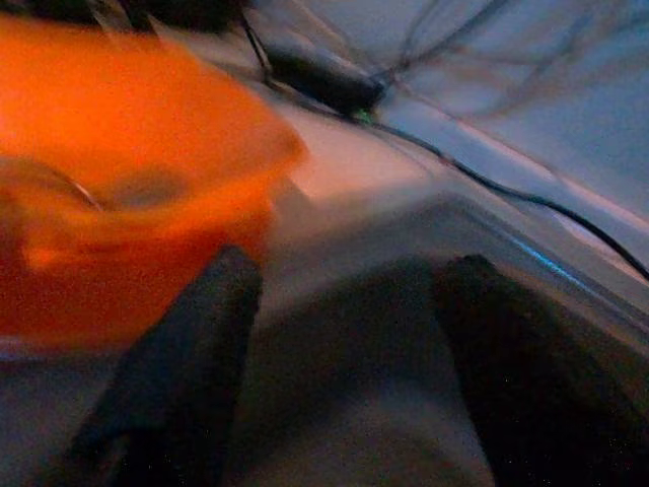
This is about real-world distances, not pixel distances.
The vector from the spot at (507,151) to the spot at (529,62) has a length of 3.0 inches.
The vector from the spot at (589,53) to the spot at (579,303) has a length of 7.5 inches.
The vector from the spot at (465,276) to the spot at (195,325) has a length of 2.3 inches.
The distance from the camera to the spot at (529,62) exceeds that to the spot at (579,303) by 2.3 inches.
Of the two, the spot at (507,151) and the spot at (589,53), the one nearest the camera is the spot at (589,53).
From the lens, the spot at (195,325) is about 2.7 inches away.
Checking the spot at (465,276) against the spot at (317,211), the one with less depth is the spot at (465,276).
